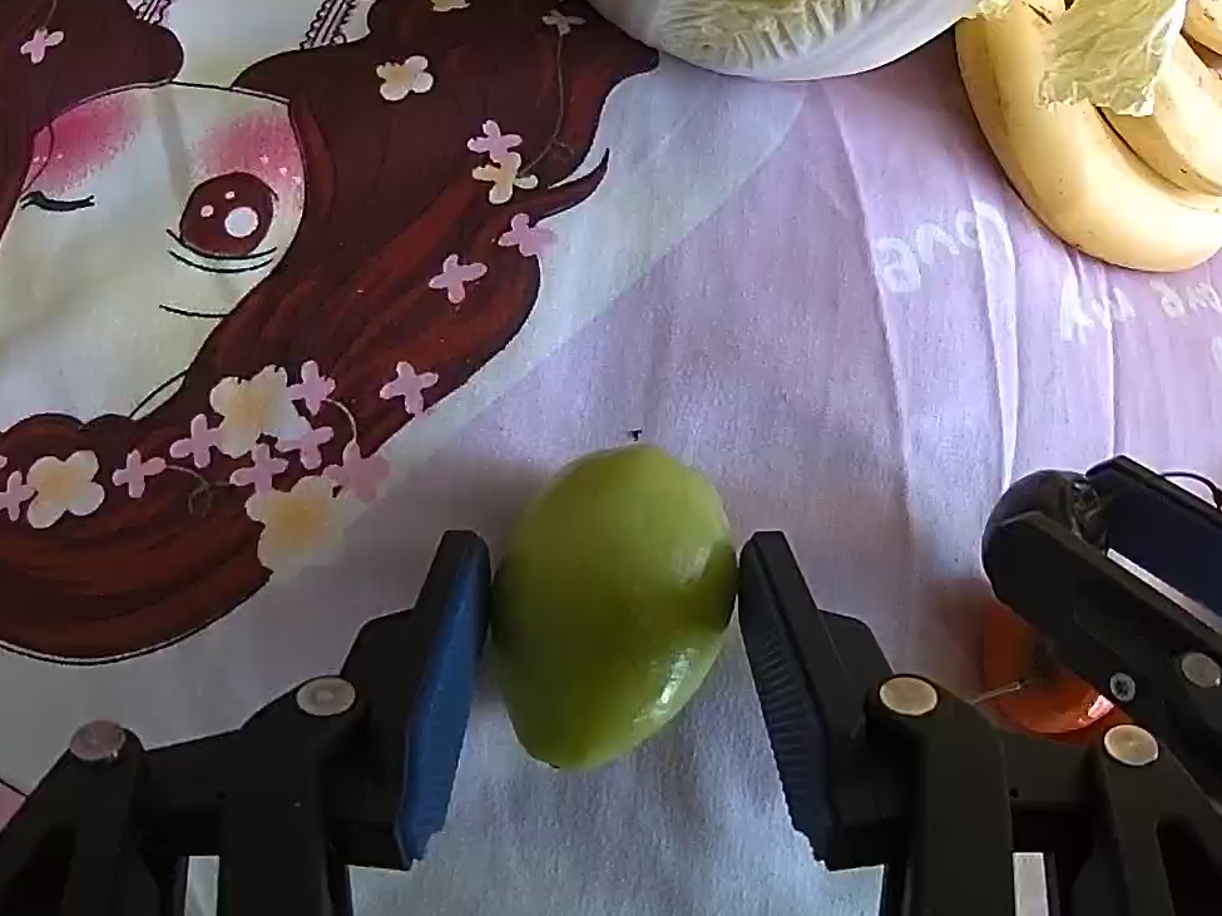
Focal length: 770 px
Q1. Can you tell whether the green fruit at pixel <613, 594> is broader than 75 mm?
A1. nope

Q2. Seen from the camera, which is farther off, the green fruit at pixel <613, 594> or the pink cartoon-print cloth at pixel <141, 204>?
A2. the pink cartoon-print cloth

